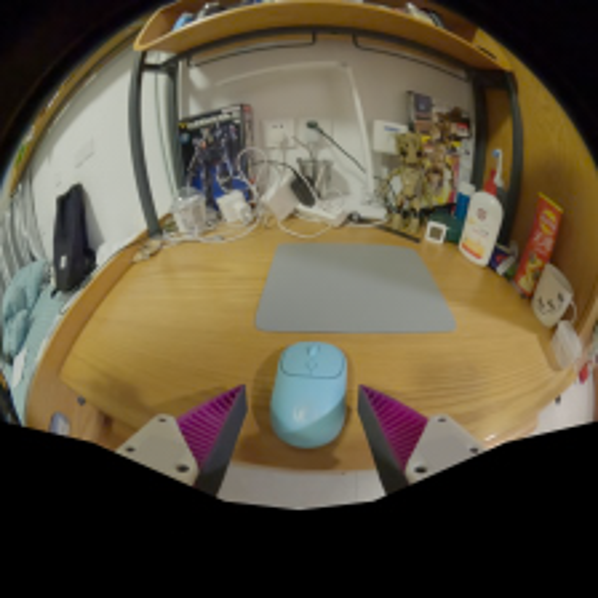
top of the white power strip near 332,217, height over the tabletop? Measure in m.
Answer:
0.034 m
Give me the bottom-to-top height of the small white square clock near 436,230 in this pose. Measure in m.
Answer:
0.039 m
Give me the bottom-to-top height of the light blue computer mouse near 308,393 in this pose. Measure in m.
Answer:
0.035 m
